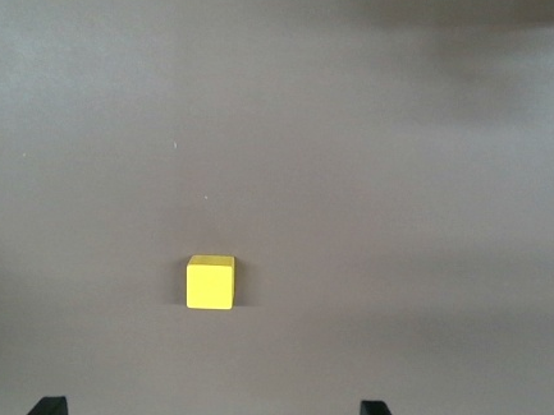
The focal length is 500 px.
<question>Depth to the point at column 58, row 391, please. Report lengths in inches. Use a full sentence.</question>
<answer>The camera sees the point at column 58, row 391 at a depth of 23.5 in.</answer>
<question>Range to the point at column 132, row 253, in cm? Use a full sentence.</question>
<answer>Measured from the camera, the point at column 132, row 253 is 57.4 cm away.</answer>
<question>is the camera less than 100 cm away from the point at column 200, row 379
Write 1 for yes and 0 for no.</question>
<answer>1</answer>
